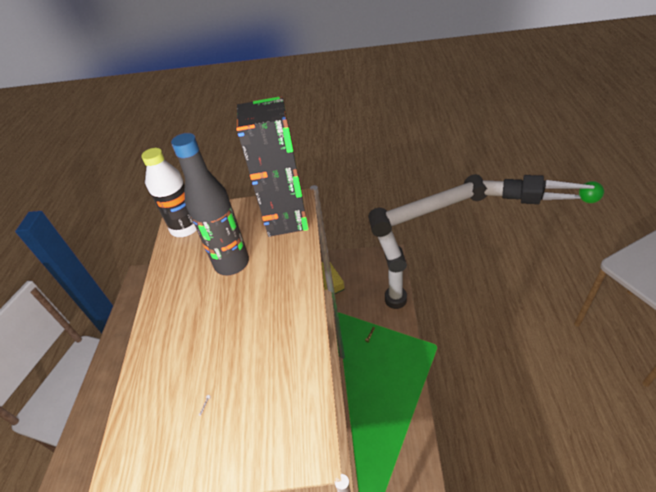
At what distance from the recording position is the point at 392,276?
1.289 meters

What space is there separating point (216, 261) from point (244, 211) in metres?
0.156

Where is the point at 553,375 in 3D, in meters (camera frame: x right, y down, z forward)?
(1.066, 0.610, 2.124)

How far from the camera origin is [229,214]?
25.40 inches

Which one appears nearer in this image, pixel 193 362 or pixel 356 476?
pixel 193 362

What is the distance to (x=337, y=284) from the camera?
1.419 m

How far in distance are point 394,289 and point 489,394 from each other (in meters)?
1.100

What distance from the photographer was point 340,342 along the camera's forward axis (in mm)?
1214

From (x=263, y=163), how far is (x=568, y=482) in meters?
1.896

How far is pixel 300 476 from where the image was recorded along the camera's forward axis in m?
0.493

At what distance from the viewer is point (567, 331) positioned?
2.273m

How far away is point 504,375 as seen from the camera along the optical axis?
2.150 m

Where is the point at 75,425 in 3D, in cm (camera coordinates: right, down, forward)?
(-68.9, 49.1, 122.6)

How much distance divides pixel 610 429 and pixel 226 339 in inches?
78.28

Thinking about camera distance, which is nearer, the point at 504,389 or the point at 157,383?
the point at 157,383

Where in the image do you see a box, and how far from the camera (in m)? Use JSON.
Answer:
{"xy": [271, 165], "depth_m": 0.663}

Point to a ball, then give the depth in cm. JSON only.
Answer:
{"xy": [592, 193], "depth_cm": 112.9}

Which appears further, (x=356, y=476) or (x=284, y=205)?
(x=356, y=476)

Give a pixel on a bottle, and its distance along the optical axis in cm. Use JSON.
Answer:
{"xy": [210, 210], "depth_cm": 61.7}

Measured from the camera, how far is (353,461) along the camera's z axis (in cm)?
107.7
